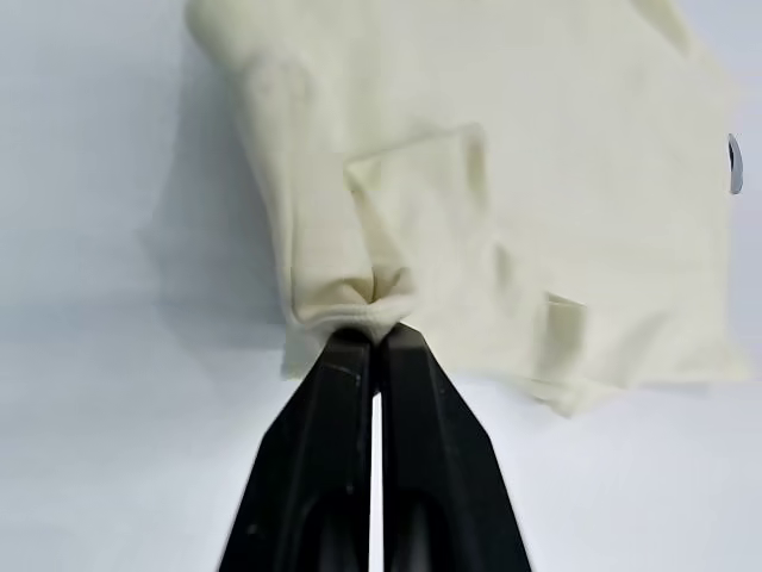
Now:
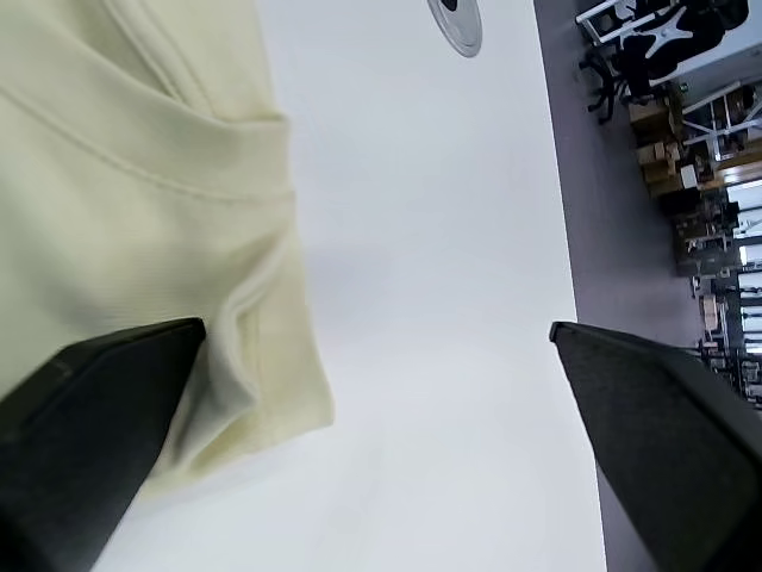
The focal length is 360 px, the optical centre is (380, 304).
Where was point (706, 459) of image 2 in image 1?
on the gripper
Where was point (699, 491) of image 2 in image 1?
on the gripper
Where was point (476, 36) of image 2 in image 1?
out of view
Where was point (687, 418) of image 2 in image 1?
on the gripper
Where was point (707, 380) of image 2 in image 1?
on the gripper
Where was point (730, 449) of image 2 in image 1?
on the gripper
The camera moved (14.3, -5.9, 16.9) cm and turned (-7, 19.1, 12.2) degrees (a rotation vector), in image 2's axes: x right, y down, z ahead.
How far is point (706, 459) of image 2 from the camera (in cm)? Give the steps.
Same point in image 1: it moves with the camera, so can't triangulate
Depth by eye ≈ 5.1 cm
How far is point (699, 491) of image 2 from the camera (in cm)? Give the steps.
Same point in image 1: it moves with the camera, so can't triangulate
Depth by eye ≈ 5.2 cm
